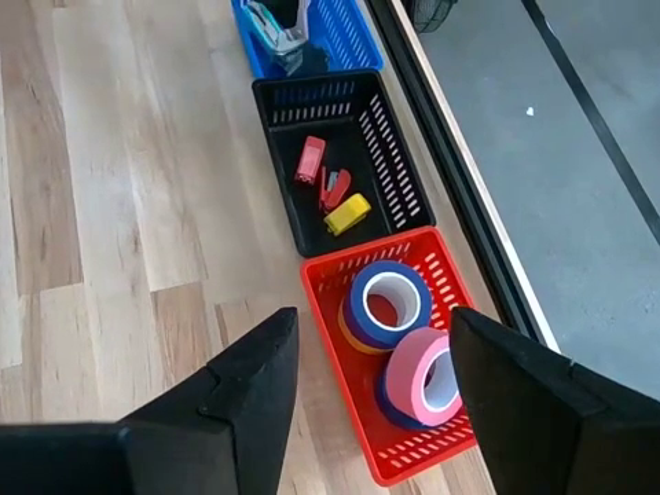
The Euclidean distance from the gripper fingertips to the blue tape roll seen at x=387, y=279 is 22.2 cm.
The off-center distance of the black basket seen at x=332, y=107 from the gripper centerline is 1.5 cm to the left.
In my own camera frame, to point at the red basket seen at x=402, y=451 I have to go down.
Along its own axes, the gripper should go toward the pink roll seen at x=422, y=396 by 4.5 cm to the right and 13.5 cm down.
The along-axis distance from the fingertips to the pink roll seen at x=422, y=396 works out to 13.9 cm.
The distance from the camera to the red basket seen at x=402, y=451 is 31.1 cm.
To be in line with the red basket seen at x=402, y=451, the fingertips should slide 3.6 cm to the right.
